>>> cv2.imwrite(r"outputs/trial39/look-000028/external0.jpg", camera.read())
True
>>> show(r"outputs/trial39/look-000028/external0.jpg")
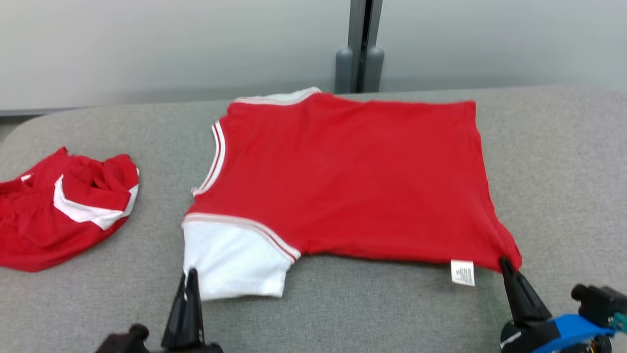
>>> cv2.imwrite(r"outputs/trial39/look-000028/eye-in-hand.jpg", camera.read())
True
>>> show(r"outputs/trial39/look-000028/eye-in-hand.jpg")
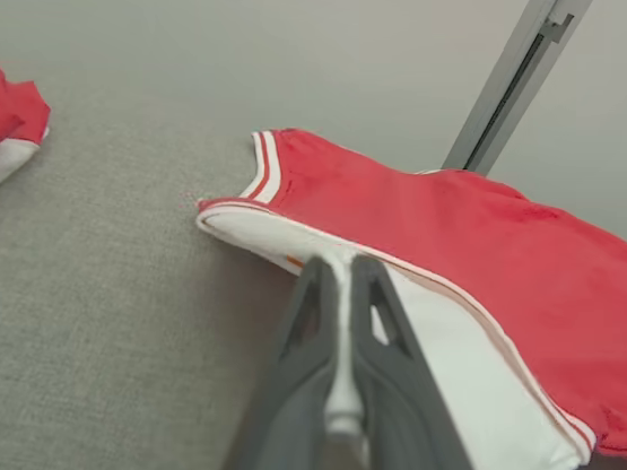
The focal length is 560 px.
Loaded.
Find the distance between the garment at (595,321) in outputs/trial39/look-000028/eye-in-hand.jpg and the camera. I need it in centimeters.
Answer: About 30.2cm.
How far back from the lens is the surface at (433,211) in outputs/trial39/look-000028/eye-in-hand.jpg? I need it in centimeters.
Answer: About 34.7cm.
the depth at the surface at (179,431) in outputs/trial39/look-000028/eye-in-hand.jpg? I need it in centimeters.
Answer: About 19.0cm.
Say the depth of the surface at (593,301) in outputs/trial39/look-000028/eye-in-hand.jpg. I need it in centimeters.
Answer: About 31.9cm.
